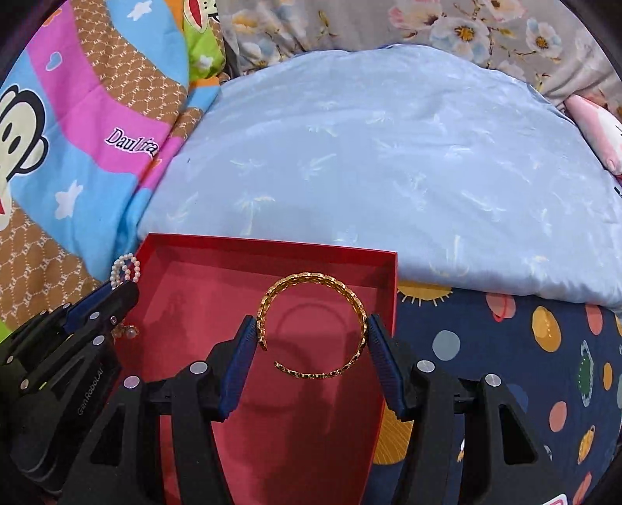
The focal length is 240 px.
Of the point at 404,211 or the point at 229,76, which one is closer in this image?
the point at 404,211

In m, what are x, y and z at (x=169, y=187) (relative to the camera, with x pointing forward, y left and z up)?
(0.260, 0.183, 0.096)

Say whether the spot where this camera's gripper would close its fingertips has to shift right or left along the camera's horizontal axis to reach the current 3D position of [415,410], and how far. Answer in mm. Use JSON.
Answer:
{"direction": "right", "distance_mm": 31}

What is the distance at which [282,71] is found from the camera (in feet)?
1.703

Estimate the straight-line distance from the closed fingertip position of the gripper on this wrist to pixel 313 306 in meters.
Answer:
0.062

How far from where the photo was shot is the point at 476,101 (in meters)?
0.343

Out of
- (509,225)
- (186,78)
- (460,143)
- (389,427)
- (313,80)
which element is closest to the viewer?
(389,427)

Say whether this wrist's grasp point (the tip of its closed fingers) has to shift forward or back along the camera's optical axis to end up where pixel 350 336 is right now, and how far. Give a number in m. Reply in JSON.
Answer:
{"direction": "forward", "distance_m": 0.044}

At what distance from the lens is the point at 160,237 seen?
20.8 cm

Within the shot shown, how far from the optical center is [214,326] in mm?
194

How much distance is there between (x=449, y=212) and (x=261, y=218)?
0.164 meters

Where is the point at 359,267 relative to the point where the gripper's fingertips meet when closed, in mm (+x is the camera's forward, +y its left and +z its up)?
(44, -33, 32)

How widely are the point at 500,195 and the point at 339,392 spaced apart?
0.242m

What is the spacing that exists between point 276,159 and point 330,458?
28.4 centimetres

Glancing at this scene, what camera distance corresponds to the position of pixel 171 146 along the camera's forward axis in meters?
0.297

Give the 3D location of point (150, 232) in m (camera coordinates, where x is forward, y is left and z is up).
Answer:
(0.226, 0.182, 0.033)

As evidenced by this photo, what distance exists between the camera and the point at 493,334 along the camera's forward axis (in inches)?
5.96

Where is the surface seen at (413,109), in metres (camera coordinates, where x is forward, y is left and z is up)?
(0.309, -0.165, 0.247)

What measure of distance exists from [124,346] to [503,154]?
52.3cm

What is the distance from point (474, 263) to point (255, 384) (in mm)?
190

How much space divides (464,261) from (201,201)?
252mm

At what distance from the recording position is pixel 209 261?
21.5cm

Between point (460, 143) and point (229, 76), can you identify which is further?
point (229, 76)

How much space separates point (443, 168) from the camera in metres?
0.216

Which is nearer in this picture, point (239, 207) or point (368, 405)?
point (368, 405)

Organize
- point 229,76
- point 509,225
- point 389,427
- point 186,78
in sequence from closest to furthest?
point 389,427 < point 509,225 < point 186,78 < point 229,76

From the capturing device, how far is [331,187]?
21.6cm
